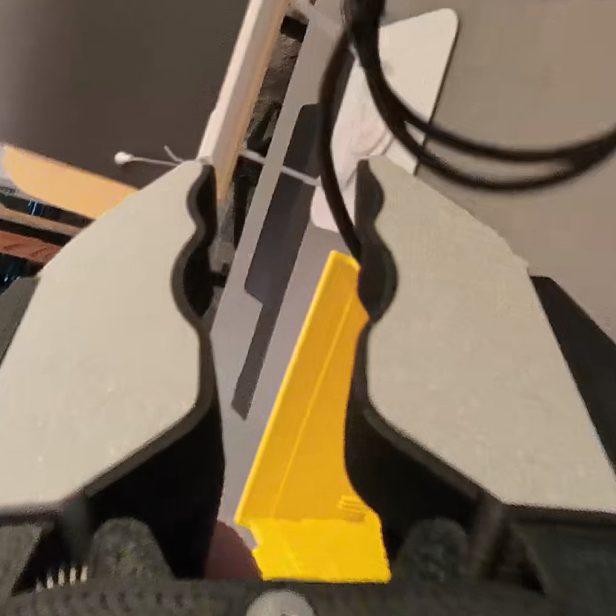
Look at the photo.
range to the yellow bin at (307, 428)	45.9 cm
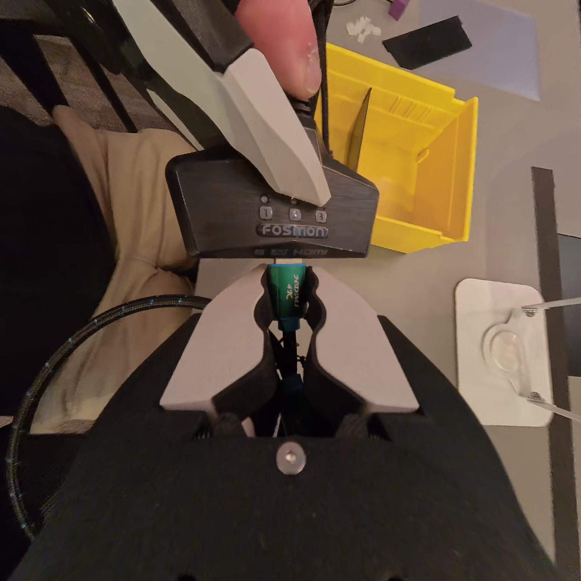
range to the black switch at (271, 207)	10.5 cm
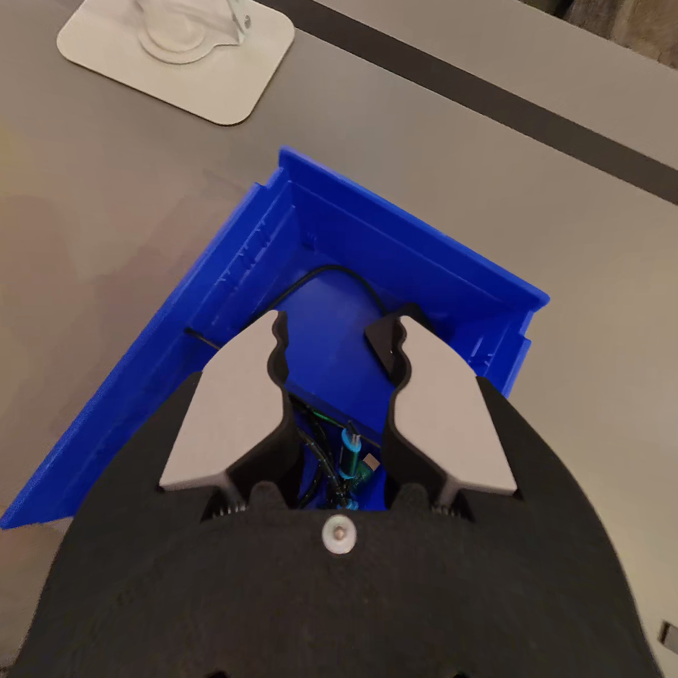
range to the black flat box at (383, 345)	27.0 cm
